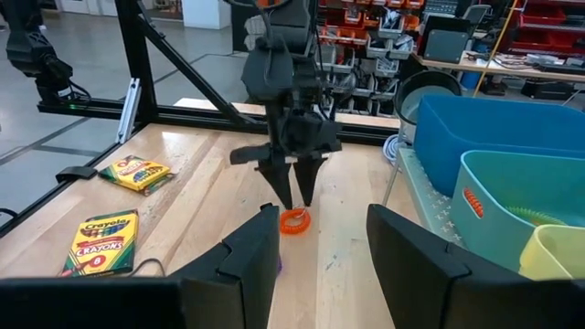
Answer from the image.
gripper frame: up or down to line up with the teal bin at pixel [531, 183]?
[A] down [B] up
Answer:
A
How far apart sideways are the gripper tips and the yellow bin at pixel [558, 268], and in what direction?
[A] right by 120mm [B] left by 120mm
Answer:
A
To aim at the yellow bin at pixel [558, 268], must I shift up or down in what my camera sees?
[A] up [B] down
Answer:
B
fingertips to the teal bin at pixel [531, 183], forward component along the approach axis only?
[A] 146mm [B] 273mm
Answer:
A
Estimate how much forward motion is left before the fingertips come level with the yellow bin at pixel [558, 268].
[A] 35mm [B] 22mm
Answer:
B
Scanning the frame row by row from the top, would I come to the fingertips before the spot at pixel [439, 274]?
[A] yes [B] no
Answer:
A
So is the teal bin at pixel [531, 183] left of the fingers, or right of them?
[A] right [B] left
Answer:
A
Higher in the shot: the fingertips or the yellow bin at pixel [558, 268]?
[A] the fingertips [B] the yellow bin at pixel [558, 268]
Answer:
A
